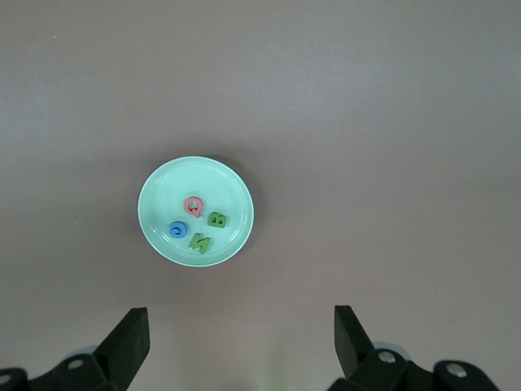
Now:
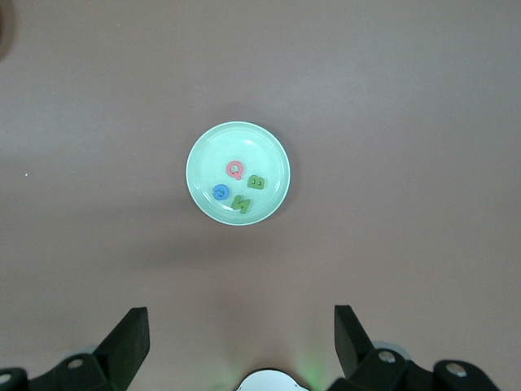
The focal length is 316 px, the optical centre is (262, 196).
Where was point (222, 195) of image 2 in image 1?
[180, 232]
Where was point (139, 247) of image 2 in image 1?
[89, 288]
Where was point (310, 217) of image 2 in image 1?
[276, 255]
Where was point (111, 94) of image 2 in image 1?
[46, 120]
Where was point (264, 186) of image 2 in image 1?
[226, 224]
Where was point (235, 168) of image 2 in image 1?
[194, 204]
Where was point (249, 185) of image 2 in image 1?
[209, 223]
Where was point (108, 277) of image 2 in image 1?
[55, 320]
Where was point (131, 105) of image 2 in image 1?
[71, 133]
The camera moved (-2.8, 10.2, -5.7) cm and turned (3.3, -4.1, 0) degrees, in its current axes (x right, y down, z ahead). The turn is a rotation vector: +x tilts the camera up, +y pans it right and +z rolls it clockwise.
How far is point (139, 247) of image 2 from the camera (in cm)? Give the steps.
In image 1: (89, 288)
Lens distortion: small
Corrected for the turn = (89, 288) rotated by (-3.3, 4.1, 0) degrees = (115, 304)
Disparity in y = 304 - 247 = 57 px
Pixels from centre = 304 - 196 = 108 px
Depth = (focal length × move down - pixels from centre × move ahead) / disparity = (316 × 10.2 - 108 × (-5.7)) / 57 = (3223.2 - (-615.6)) / 57 = 3838.8 / 57 = 67.3 cm
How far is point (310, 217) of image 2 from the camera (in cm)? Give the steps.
In image 1: (276, 255)
Lens distortion: small
Corrected for the turn = (276, 255) rotated by (-3.3, 4.1, 0) degrees = (299, 274)
Disparity in y = 274 - 217 = 57 px
Pixels from centre = 274 - 196 = 78 px
Depth = (focal length × move down - pixels from centre × move ahead) / disparity = (316 × 10.2 - 78 × (-5.7)) / 57 = (3223.2 - (-444.6)) / 57 = 3667.8 / 57 = 64.3 cm
